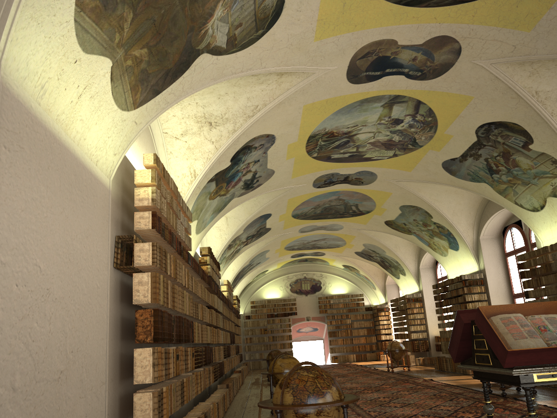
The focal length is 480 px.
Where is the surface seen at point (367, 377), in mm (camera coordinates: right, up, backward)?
(3741, -6658, -20164)

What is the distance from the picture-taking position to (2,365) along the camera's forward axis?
3.90 meters

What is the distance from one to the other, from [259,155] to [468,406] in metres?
8.05

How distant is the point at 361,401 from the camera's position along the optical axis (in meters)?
13.0

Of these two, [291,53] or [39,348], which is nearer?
[39,348]

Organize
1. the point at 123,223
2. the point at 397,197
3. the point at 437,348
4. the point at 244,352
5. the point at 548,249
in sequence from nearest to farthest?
the point at 123,223 → the point at 548,249 → the point at 397,197 → the point at 437,348 → the point at 244,352

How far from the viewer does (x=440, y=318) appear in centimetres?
2205

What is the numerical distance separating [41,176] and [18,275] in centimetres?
109

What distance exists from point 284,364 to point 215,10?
8569mm

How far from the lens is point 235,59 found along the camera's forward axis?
8428mm

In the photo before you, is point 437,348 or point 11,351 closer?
point 11,351

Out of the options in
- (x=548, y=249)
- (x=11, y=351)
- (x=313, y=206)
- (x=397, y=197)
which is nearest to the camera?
(x=11, y=351)

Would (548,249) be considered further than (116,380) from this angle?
Yes

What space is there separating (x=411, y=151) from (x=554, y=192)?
4196 mm

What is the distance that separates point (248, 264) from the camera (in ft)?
92.1

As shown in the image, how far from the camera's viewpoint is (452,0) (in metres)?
8.77

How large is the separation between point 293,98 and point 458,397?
28.4 feet

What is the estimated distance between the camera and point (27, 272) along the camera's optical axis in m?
4.41

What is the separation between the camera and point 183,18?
6597 millimetres

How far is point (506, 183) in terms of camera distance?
588 inches

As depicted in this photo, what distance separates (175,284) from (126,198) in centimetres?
221

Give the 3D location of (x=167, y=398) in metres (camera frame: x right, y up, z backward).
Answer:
(-1.72, -2.78, -7.47)

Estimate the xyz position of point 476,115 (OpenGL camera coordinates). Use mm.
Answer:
(5166, 2696, -12567)
